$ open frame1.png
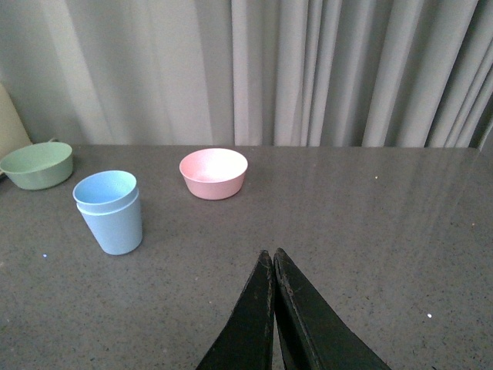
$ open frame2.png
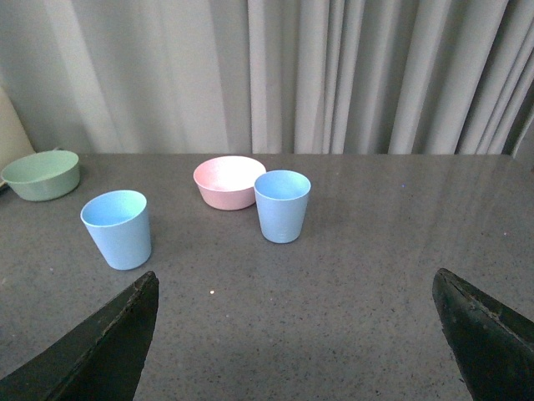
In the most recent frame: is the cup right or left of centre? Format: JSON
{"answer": "left"}
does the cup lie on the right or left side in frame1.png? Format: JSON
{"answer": "left"}
